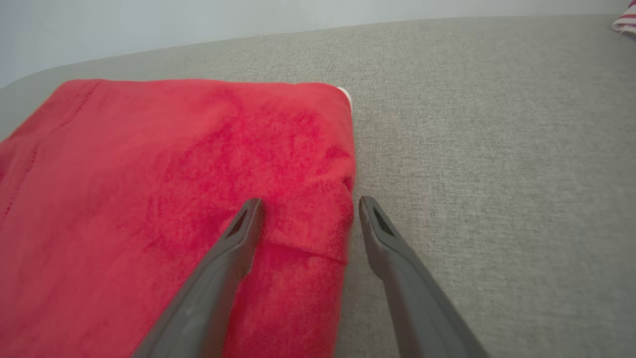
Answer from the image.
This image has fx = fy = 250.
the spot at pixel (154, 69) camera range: 28.4 cm
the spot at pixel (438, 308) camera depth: 6.2 cm
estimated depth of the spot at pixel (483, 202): 11.1 cm
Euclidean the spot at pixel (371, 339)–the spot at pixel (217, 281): 6.3 cm
